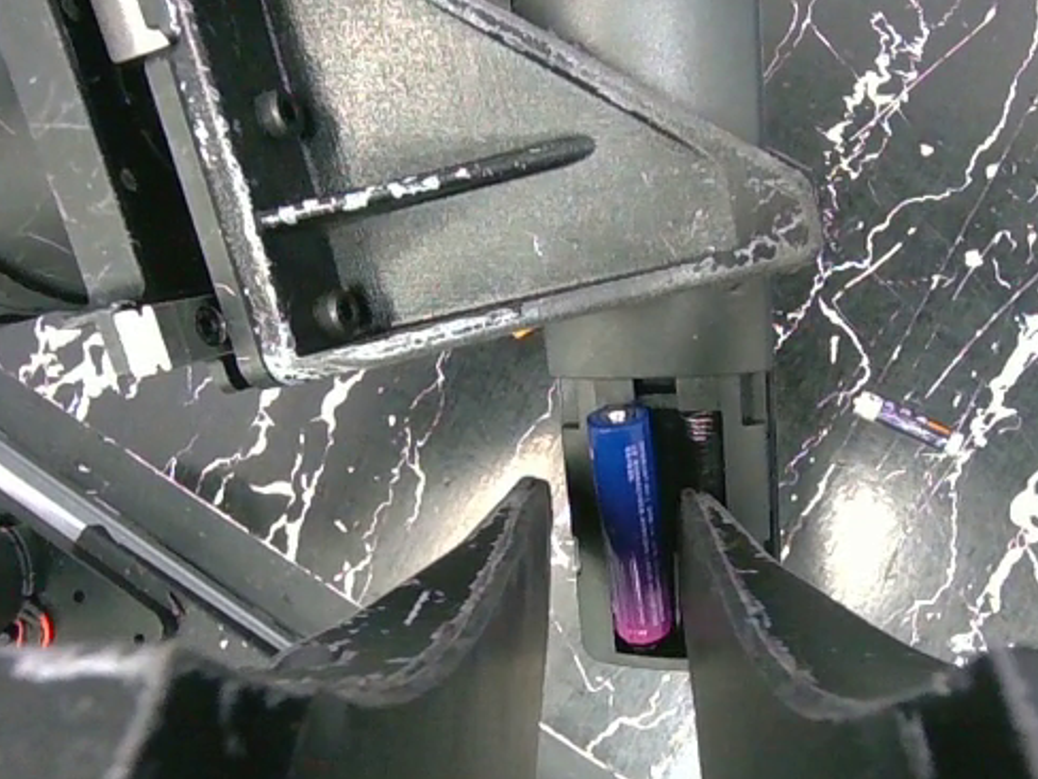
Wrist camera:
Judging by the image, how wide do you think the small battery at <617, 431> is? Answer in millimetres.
I'd put it at 10 millimetres.
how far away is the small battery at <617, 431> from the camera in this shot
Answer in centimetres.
Estimated at 13.5 centimetres.
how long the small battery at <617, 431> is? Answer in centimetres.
Best guess, 4.3 centimetres.
